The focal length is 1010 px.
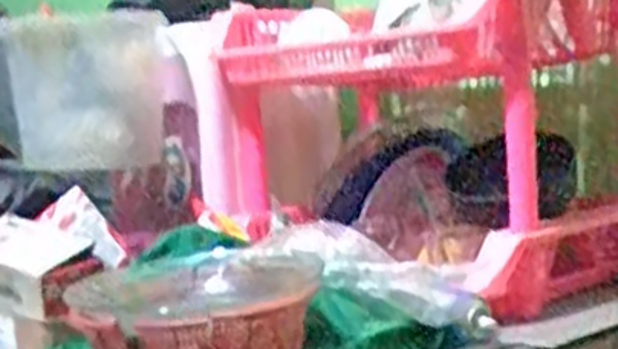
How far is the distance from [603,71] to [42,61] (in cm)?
67.1

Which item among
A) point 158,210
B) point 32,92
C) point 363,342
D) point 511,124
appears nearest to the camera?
point 363,342

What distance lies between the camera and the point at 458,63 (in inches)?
39.09

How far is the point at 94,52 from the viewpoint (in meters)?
1.227

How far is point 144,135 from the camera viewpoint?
1307 millimetres

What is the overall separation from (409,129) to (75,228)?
42.0 centimetres

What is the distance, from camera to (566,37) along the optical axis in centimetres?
112.5

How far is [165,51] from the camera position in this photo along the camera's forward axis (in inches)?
49.45

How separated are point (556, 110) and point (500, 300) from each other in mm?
349

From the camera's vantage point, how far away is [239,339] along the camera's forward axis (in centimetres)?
75.9

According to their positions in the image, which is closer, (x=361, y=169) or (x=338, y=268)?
(x=338, y=268)

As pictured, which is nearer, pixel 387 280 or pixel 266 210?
pixel 387 280

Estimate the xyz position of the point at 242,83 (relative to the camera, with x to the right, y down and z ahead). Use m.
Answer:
(-0.083, -0.113, 1.254)

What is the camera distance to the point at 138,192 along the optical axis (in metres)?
1.339

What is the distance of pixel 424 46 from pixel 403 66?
4.2 cm

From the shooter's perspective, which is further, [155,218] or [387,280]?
[155,218]

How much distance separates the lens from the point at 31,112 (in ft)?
4.020

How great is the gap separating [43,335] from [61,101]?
0.353m

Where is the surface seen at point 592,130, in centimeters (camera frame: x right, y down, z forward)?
(35.1, -5.4, 124.4)

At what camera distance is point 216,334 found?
2.446ft

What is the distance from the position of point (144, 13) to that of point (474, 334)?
569 millimetres

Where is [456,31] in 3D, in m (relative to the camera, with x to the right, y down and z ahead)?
(0.143, -0.138, 0.978)

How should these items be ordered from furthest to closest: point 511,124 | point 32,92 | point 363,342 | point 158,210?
point 158,210 > point 32,92 > point 511,124 > point 363,342
